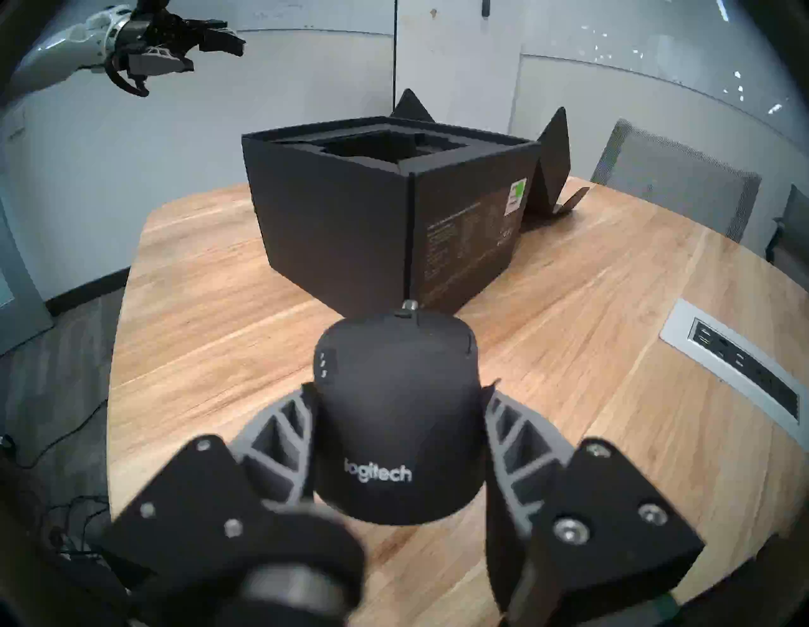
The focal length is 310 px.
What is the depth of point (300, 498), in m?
0.06
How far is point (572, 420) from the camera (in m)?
0.22
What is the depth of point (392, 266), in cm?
21.9
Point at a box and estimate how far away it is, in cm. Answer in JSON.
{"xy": [380, 212], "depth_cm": 20.1}
